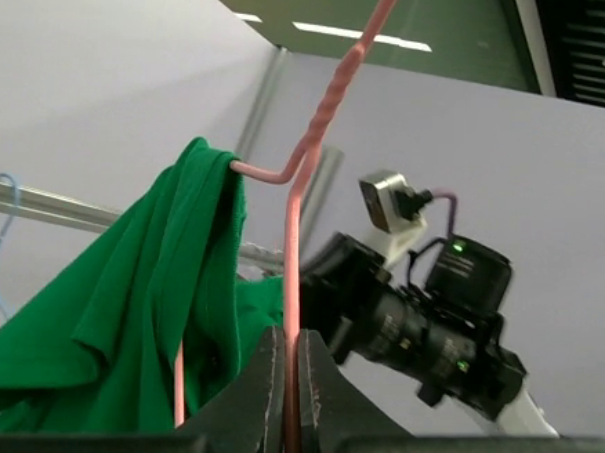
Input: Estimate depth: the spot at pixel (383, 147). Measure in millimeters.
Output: 1058 millimeters
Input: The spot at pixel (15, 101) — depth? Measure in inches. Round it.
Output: 33 inches
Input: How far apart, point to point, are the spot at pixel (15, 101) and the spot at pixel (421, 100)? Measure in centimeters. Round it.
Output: 70 centimeters
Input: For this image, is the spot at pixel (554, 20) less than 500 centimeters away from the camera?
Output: yes
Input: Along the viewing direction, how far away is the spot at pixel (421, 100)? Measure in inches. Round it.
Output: 41 inches
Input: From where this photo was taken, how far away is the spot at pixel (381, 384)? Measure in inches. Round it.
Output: 38 inches
